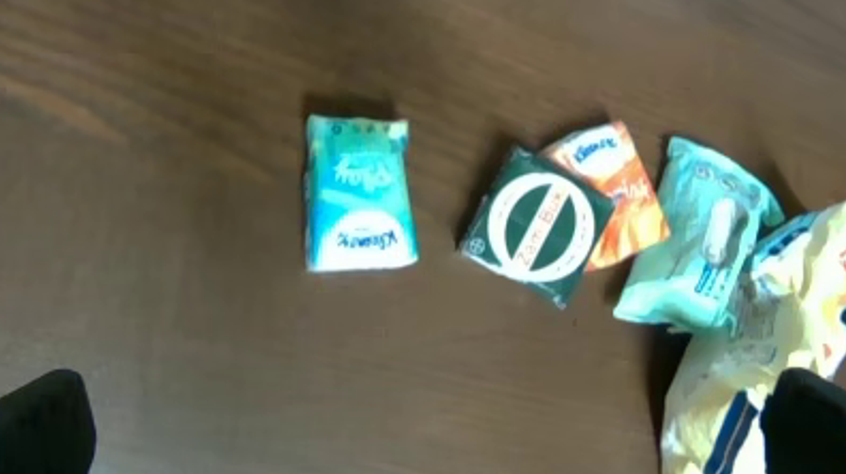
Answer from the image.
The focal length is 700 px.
### can u tell if the snack bag at pixel (594, 152) is left or right of gripper
I'm going with right.

### can u tell if the green ointment box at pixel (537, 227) is left or right of gripper
I'm going with right.

### How far is it, along the gripper's heading, from the fingertips to the green ointment box in cm?
24 cm.

### Please estimate how far the snack bag at pixel (594, 152) lies ahead of the gripper tips along its pointing axis. [cm]
28 cm in the pointing direction.

